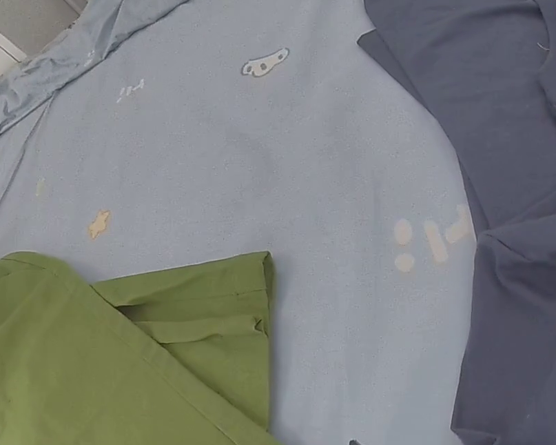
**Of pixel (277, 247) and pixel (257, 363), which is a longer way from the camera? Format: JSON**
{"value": "pixel (277, 247)"}

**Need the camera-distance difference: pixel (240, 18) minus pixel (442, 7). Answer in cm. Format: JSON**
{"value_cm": 16.0}

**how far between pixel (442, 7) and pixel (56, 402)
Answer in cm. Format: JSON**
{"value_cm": 44.2}

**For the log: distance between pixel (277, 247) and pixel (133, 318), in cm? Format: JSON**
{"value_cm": 11.6}

